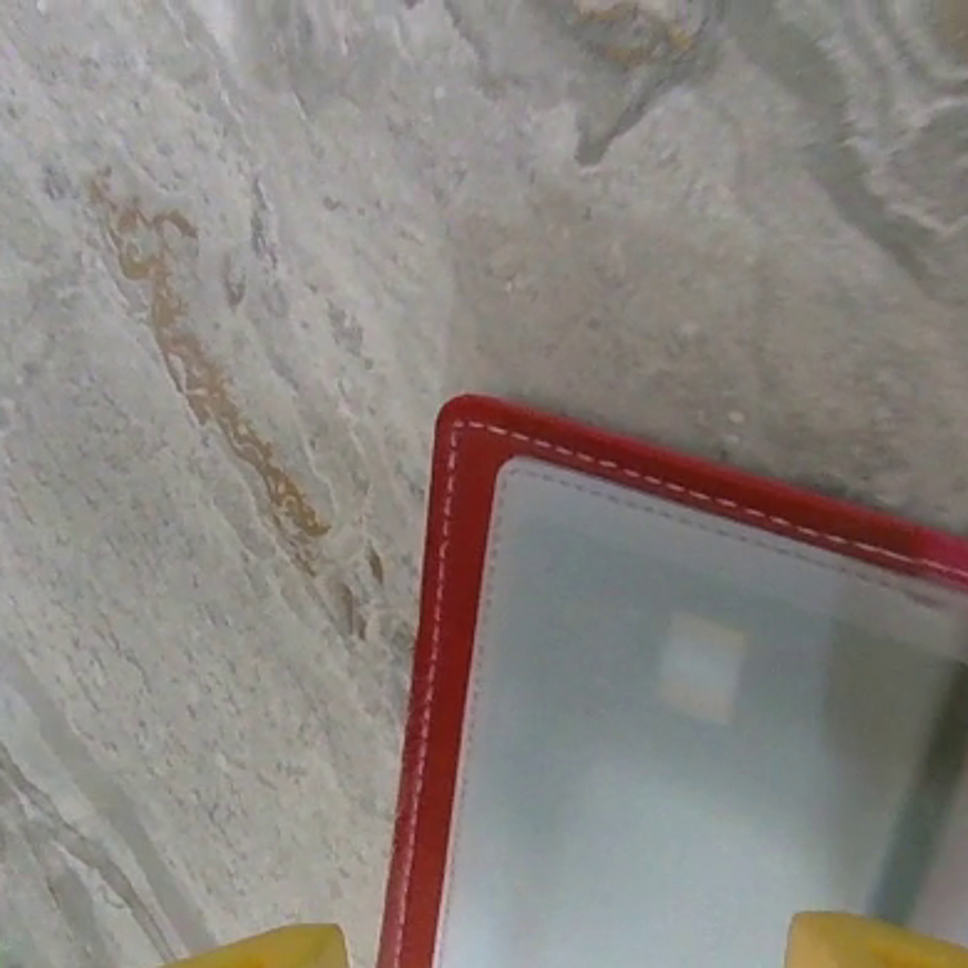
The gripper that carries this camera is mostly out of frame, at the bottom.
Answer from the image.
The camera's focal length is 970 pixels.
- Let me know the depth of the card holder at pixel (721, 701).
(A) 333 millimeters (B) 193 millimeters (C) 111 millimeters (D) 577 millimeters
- C
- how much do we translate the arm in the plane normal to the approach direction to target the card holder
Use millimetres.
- right 18 millimeters; up 14 millimeters
